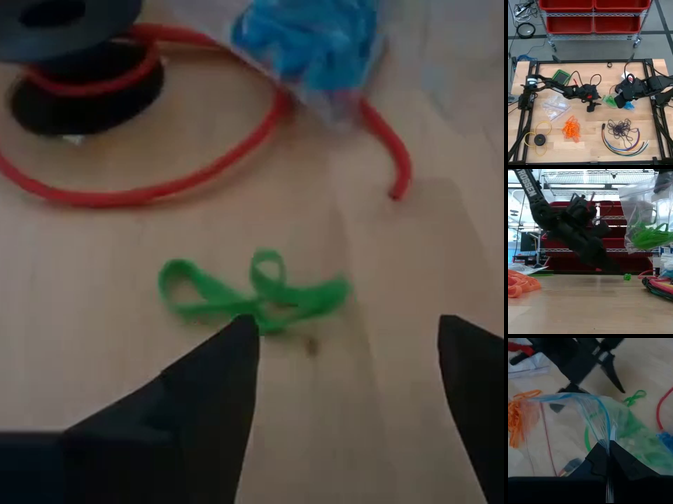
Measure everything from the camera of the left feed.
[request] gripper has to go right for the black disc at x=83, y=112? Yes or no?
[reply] no
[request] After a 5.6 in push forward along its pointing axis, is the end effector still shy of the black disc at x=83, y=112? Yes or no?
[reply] no
